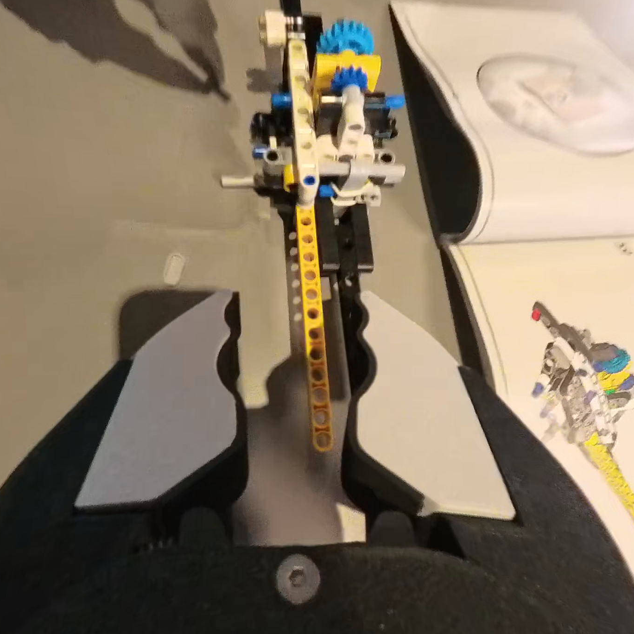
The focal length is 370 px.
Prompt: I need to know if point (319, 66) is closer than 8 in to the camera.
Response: Yes

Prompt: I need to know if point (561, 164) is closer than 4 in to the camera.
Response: No

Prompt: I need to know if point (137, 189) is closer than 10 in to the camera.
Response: Yes

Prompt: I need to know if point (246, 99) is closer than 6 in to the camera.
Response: No

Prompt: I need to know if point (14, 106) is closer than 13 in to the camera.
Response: Yes

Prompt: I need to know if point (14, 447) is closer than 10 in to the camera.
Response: Yes

